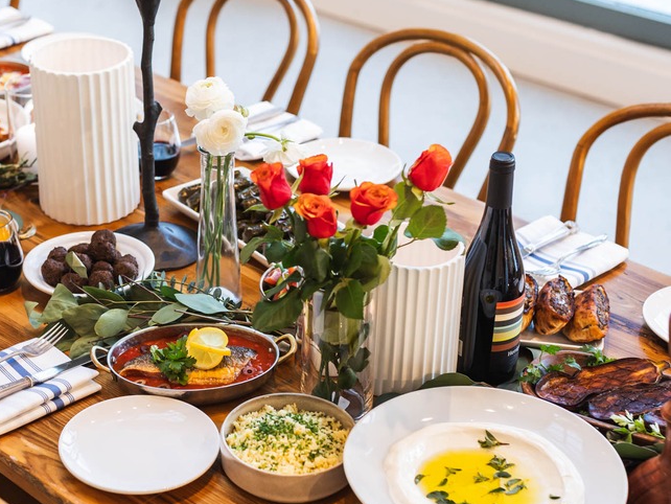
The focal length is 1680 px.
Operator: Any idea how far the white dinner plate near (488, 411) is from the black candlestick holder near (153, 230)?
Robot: Around 0.57m.
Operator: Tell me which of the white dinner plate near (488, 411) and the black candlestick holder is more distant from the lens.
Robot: The black candlestick holder.
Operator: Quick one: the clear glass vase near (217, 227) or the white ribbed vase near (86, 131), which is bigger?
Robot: The white ribbed vase.
